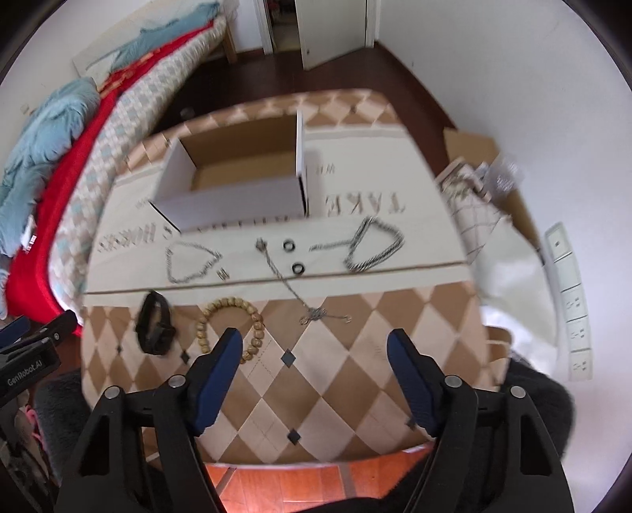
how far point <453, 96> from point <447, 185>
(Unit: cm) The distance is about 65.9 centimetres.
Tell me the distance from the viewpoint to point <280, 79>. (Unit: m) Depth: 1.214 metres.
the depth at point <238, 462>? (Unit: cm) Close to 19.2 centimetres.
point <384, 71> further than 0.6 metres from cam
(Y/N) Y.
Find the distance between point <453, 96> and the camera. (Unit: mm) The camera is 789 millimetres from point <453, 96>.
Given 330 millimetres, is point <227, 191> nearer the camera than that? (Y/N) Y.
